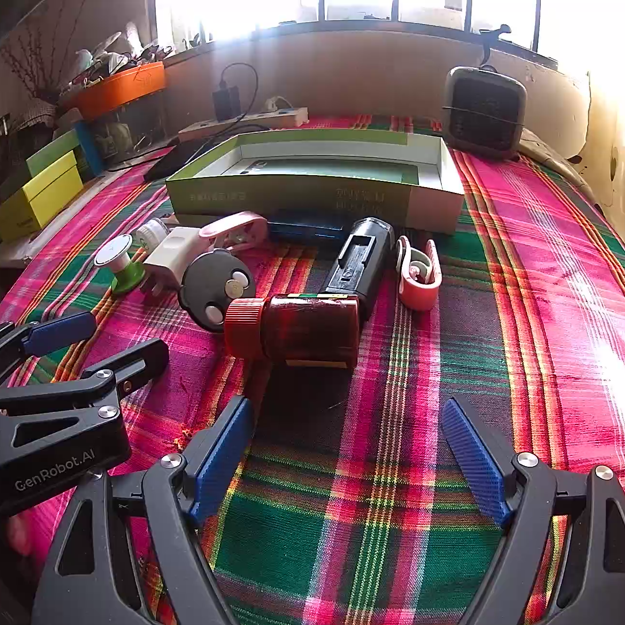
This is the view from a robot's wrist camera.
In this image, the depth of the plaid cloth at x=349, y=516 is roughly 4 inches.
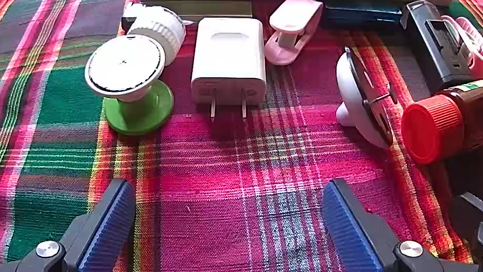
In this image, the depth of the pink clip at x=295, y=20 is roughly 6 inches.
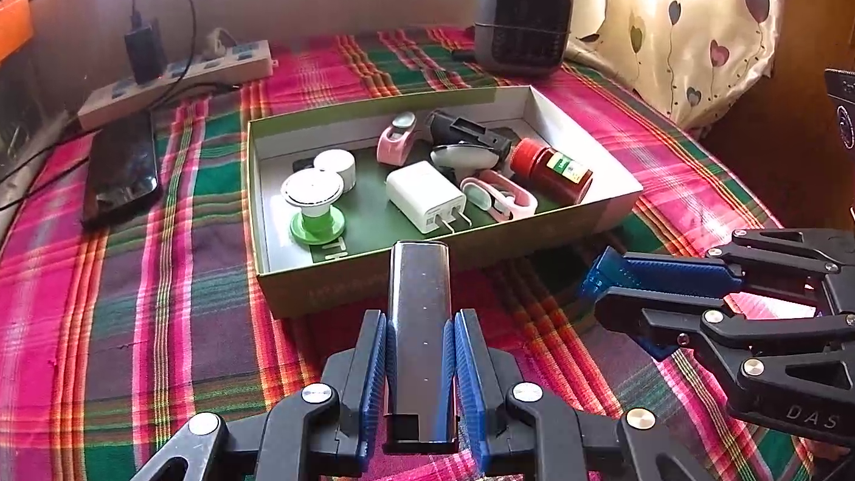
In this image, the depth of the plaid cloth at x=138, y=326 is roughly 6 inches.
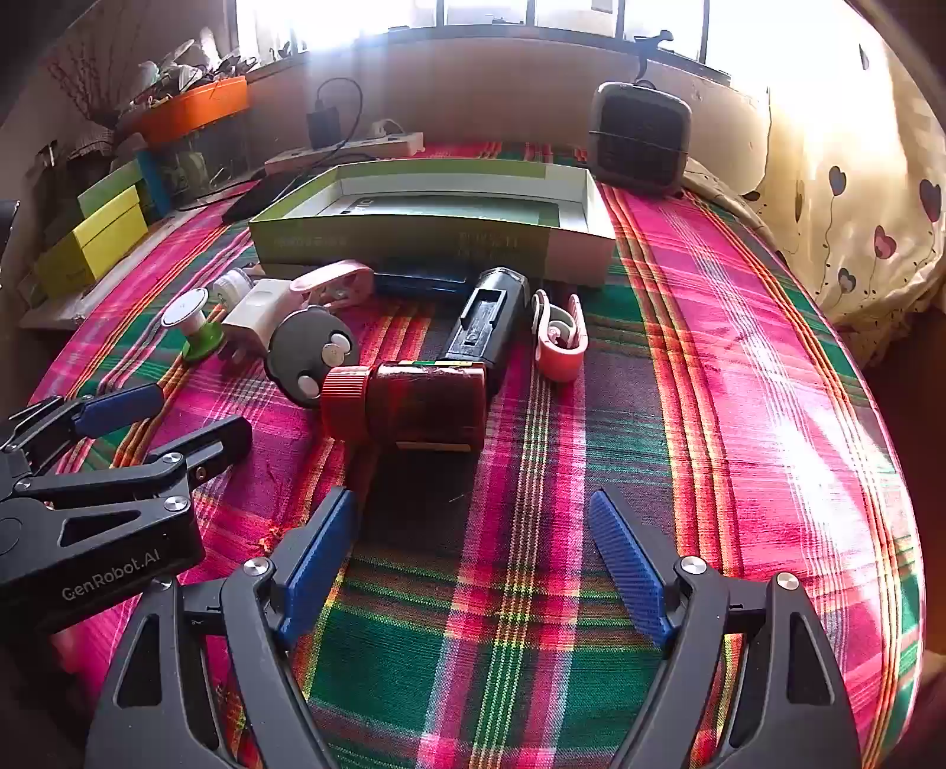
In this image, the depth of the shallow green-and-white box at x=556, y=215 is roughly 11 inches.
